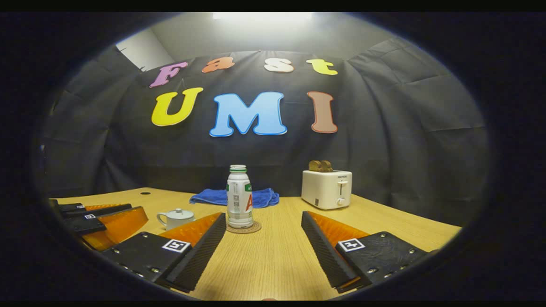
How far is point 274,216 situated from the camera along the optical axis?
16.01 inches

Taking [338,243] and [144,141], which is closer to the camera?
[338,243]

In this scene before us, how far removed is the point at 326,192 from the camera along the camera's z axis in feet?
1.49

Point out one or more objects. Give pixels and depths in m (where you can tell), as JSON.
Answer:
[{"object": "white teapot", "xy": [176, 218]}, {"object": "uncapped water bottle", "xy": [240, 196]}, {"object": "white toaster", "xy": [326, 189], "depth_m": 0.455}, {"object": "wooden table", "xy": [272, 260], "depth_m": 0.183}, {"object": "round coaster", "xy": [250, 229], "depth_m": 0.294}]

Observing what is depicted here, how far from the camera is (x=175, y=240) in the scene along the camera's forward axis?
64 mm

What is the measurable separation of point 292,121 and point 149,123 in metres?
0.78

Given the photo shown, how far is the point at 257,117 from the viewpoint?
27.70 inches

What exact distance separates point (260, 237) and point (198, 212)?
0.769ft

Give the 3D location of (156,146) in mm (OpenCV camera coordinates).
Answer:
(-630, -67, 678)

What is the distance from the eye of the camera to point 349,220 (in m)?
0.34

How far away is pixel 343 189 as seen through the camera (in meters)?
0.46

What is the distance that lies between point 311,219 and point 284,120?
24.96 inches

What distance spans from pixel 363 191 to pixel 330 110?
1.590 feet

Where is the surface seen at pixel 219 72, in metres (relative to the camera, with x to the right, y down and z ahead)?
(-0.296, -0.549, 0.759)

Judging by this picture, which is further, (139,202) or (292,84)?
(292,84)

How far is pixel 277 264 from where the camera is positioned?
6.77 inches

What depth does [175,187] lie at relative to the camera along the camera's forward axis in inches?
25.70
